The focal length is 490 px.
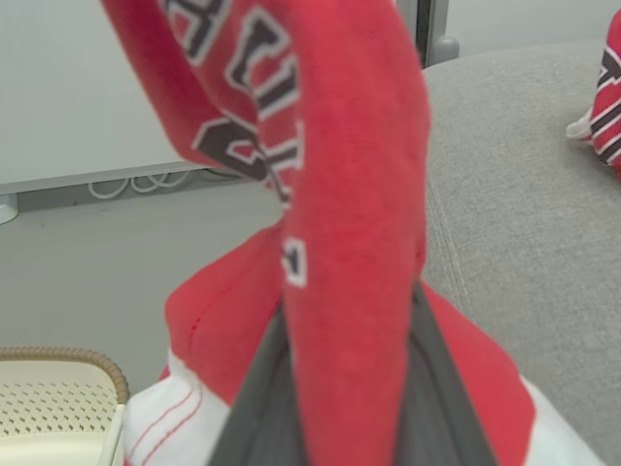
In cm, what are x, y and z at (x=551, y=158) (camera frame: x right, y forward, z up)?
(15.3, 29.3, 4.7)

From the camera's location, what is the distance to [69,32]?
0.63m

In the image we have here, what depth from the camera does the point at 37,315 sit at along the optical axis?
2.329ft

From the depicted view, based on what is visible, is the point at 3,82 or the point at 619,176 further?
the point at 3,82

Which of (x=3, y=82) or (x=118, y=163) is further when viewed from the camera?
(x=118, y=163)

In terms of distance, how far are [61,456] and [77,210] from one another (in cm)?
43.5

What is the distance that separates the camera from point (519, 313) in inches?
9.23

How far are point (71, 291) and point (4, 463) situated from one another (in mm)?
243

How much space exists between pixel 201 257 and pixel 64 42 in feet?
1.13

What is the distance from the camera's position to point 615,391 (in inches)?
7.71

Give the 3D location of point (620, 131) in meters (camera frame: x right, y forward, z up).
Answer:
(0.171, 0.247, 0.056)

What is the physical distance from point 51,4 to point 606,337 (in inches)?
26.95

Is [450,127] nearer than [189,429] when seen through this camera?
No

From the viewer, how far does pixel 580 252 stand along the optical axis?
9.54 inches

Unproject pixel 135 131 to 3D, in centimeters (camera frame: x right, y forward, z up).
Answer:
(-26.4, 74.7, 15.4)

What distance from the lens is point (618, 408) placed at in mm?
192

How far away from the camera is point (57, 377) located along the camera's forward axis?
1.621 feet

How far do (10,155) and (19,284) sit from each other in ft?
0.64

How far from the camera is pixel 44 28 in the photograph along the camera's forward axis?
622 millimetres

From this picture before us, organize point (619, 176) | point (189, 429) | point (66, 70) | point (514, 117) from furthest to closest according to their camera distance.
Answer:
point (66, 70), point (514, 117), point (619, 176), point (189, 429)

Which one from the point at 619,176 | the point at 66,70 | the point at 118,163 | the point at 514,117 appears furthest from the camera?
the point at 118,163

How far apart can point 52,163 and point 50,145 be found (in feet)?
0.12

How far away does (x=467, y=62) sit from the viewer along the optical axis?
41.6 centimetres
